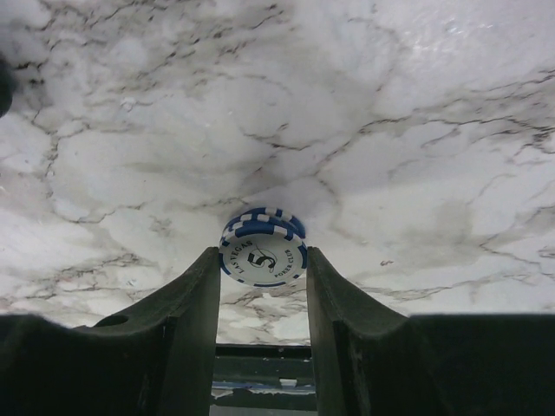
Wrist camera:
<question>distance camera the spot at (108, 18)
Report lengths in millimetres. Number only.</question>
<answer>121</answer>
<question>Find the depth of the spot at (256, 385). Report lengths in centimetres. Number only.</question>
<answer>34.4</answer>
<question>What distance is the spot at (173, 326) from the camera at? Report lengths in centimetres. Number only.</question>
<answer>7.1</answer>
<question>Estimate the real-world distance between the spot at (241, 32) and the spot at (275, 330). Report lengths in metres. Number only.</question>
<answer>0.215</answer>
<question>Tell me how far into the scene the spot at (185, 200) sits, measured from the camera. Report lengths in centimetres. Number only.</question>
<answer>17.8</answer>
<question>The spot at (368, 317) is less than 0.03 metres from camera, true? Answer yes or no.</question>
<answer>No</answer>
